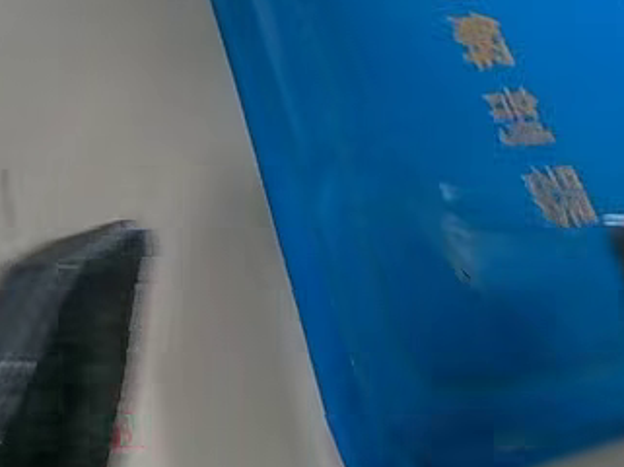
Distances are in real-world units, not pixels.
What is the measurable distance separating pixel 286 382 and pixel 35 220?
0.050 metres

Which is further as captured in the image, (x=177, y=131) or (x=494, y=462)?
(x=177, y=131)

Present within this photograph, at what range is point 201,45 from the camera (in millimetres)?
150

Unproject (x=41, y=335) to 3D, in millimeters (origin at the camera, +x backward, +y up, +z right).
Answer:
(-68, -9, -24)

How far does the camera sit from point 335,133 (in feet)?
0.411

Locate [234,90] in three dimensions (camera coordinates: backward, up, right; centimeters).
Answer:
(-14.5, 2.8, -1.5)

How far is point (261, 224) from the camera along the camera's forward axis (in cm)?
13.1

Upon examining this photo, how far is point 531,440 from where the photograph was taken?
10.6 centimetres

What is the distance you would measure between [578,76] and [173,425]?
94 mm

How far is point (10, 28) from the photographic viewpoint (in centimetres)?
14.6

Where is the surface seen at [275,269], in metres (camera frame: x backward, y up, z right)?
(-0.127, -0.006, -0.006)

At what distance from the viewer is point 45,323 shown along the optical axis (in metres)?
0.069

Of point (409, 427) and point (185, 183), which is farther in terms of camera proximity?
point (185, 183)

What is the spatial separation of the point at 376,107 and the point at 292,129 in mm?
14

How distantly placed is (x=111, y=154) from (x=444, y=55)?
0.203ft

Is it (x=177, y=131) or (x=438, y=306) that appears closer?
(x=438, y=306)

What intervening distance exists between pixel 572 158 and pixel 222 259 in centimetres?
6.1

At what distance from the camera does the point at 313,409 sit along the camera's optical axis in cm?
11.6

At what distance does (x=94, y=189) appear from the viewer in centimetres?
13.1

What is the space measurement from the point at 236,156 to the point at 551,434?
0.229ft

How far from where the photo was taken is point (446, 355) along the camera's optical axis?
0.108m
